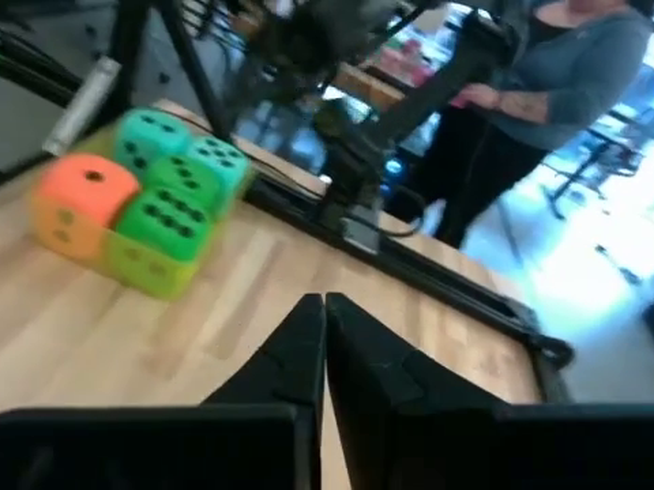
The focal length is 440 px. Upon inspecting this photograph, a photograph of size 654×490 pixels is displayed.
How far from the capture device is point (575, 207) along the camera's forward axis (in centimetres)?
442.5

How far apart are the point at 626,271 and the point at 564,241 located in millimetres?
584

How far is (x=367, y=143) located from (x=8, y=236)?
0.433m

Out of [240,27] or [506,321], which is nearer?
[240,27]

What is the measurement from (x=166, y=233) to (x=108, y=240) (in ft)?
0.190

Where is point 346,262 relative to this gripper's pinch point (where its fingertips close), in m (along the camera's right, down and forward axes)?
(0.027, 0.007, 0.557)

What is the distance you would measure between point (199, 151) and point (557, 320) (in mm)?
2696

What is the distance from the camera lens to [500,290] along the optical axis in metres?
0.793

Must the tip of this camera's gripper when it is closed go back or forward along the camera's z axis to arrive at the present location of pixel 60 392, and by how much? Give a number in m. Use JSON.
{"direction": "forward", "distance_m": 0.230}

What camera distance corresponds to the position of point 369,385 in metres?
0.069

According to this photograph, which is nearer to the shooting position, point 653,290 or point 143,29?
point 143,29

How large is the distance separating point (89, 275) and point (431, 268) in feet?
1.657

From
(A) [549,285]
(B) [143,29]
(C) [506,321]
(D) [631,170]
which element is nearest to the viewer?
(B) [143,29]

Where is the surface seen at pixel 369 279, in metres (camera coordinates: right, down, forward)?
(0.062, 0.051, 0.660)

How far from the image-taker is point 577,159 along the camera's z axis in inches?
175.25

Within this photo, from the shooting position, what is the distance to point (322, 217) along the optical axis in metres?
0.670

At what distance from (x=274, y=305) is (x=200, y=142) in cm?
23.6

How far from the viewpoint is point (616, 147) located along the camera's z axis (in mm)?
4305

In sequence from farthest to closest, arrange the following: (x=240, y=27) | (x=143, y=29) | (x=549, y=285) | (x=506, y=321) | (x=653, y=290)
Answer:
(x=653, y=290), (x=549, y=285), (x=506, y=321), (x=143, y=29), (x=240, y=27)

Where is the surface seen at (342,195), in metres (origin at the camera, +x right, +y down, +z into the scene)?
(0.021, -0.072, 0.647)

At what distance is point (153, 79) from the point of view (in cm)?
274.1

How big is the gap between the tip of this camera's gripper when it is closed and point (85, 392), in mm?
330

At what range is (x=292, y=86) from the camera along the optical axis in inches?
15.32

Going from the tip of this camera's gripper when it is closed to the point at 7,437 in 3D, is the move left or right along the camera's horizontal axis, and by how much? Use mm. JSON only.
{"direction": "left", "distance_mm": 25}

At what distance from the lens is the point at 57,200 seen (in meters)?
0.392

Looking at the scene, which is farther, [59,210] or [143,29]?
[143,29]

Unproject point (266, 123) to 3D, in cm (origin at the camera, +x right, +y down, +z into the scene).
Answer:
(-40.7, -81.1, 292.2)
